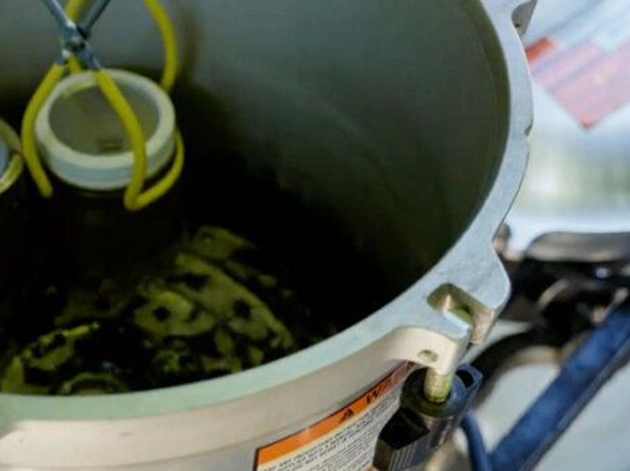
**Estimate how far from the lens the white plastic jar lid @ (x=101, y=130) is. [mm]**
The estimated depth of the white plastic jar lid @ (x=101, y=130) from the camera is 982 mm.

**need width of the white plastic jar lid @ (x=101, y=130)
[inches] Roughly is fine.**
Width-wise, the white plastic jar lid @ (x=101, y=130) comes in at 3 in.

